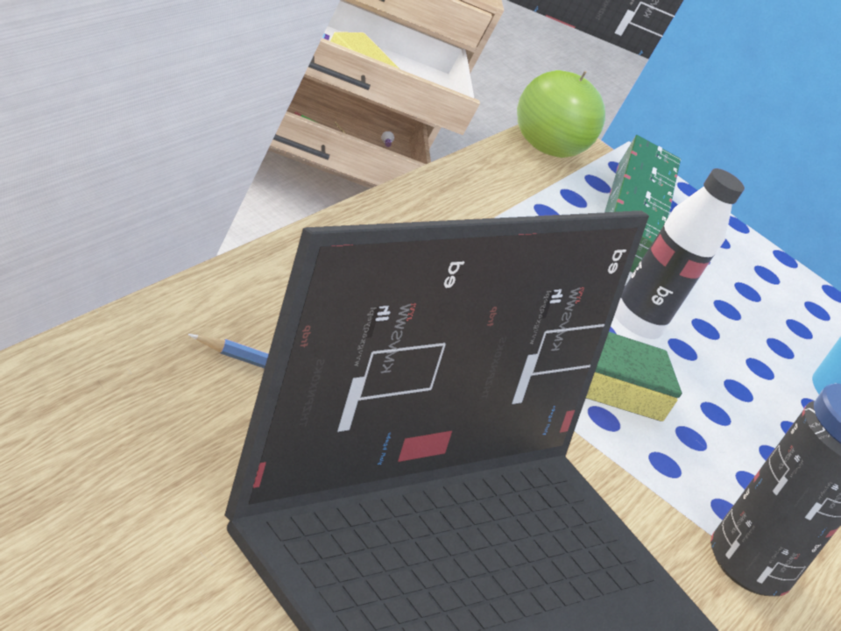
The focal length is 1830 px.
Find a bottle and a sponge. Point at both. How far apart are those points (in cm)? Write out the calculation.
Bottle: pixel (678, 257), depth: about 146.8 cm
Sponge: pixel (635, 379), depth: about 138.4 cm
Offset in the image plane: about 10.5 cm
Depth offset = 146.8 - 138.4 = 8.4 cm
Distance = sqrt(offset in the image plane^2 + depth offset^2) = sqrt(10.5^2 + 8.4^2) = 13.4 cm
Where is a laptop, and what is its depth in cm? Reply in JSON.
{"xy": [444, 434], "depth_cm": 118.4}
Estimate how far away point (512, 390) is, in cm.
121.4
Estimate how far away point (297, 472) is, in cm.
110.0
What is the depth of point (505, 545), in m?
1.180
